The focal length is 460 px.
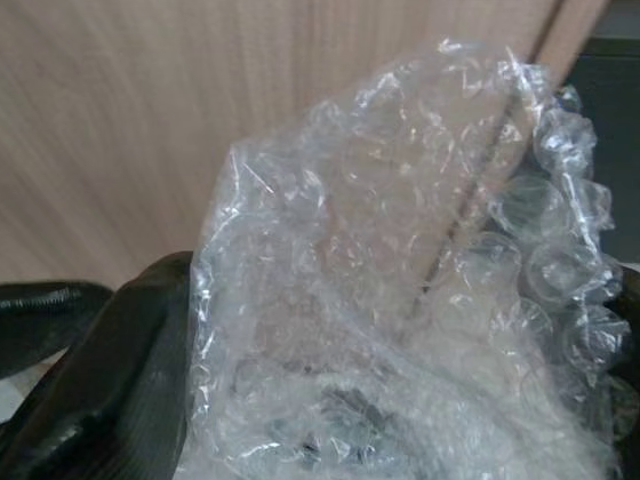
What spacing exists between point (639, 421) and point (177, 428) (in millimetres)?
74

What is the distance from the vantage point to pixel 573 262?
0.083 m

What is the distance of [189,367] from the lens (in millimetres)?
83

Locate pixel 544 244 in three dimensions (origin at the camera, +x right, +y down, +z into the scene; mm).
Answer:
(43, 1, 90)

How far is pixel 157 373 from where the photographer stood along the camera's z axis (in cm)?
6.5

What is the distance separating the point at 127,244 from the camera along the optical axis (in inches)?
12.97

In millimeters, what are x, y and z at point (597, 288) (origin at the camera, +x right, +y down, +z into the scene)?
(46, 8, 78)

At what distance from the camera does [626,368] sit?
0.245 ft

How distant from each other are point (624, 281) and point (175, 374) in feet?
0.247

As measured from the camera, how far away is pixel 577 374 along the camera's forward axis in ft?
0.262

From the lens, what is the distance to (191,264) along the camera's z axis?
8.4cm

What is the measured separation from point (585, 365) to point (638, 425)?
11 mm

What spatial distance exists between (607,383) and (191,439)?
74 millimetres

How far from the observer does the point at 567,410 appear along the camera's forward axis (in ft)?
0.263

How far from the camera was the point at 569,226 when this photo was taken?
0.293 ft

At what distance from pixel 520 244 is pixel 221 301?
0.197 feet

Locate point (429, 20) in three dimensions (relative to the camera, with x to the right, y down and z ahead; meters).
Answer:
(0.040, -0.081, 0.172)

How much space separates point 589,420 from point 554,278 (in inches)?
0.95
